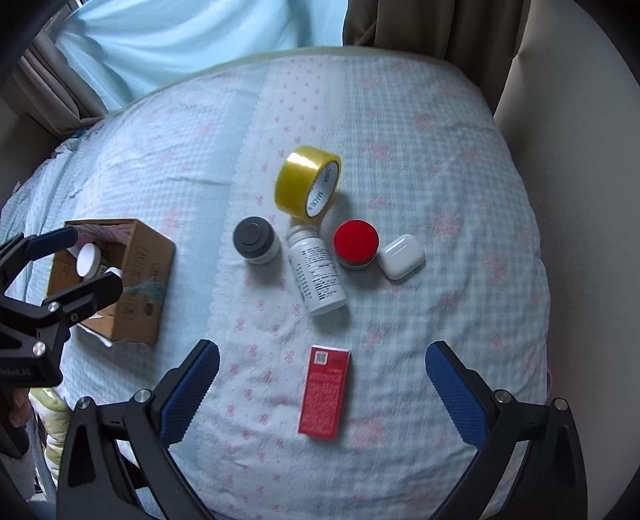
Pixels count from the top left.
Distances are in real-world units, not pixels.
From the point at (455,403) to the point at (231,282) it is 305 millimetres.
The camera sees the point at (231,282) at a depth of 323 millimetres.
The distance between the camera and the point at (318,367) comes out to 245 millimetres.
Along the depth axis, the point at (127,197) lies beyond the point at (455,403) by 316 millimetres.
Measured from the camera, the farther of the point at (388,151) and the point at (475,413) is the point at (388,151).
